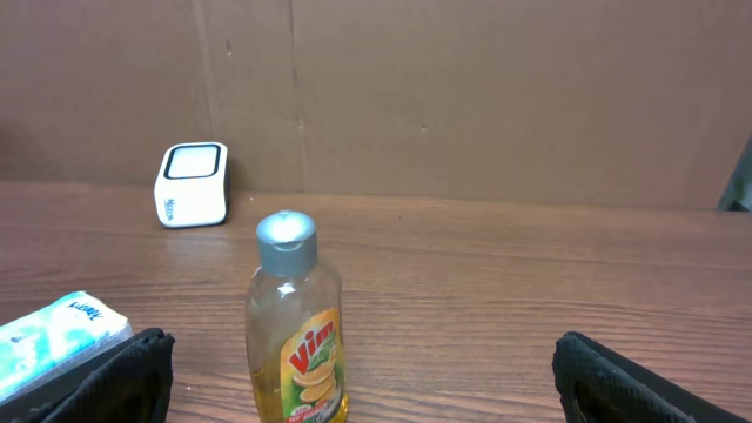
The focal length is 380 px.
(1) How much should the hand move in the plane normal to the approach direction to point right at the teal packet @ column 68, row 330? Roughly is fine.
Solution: Left: 16 centimetres, down: 7 centimetres
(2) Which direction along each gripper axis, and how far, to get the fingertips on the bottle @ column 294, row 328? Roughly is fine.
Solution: Left: 4 centimetres, down: 7 centimetres, forward: 9 centimetres
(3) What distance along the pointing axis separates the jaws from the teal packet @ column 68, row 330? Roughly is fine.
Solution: ~8 centimetres
